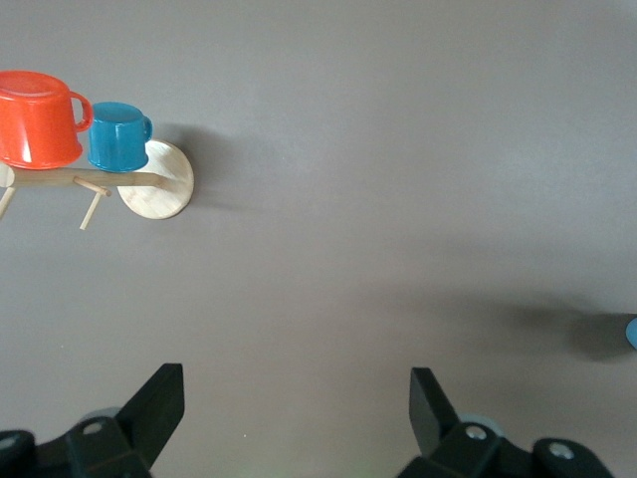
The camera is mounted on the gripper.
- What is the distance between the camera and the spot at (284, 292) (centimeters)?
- approximately 65.8 centimeters
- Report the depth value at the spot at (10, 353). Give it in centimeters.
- approximately 71.6 centimeters
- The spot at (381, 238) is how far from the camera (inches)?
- approximately 24.9 inches
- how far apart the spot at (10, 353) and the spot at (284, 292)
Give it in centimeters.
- approximately 53.6 centimeters
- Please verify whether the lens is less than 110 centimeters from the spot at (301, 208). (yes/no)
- yes
